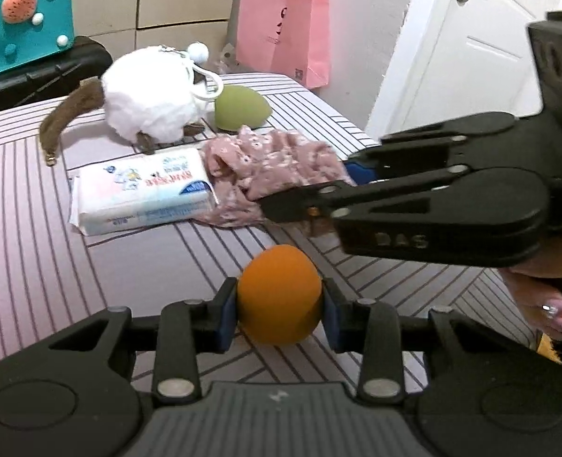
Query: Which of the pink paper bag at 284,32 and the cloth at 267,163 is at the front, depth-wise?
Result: The cloth is closer to the camera.
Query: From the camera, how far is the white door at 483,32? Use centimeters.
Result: The camera is 76.2 centimeters from the white door at 483,32.
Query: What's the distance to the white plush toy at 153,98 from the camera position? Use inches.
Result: I'd say 8.5 inches.
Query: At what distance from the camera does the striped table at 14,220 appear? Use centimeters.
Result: I'd estimate 17.3 centimeters.
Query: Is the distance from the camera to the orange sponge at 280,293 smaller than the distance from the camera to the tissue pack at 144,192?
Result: yes
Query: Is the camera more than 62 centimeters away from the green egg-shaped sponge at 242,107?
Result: no
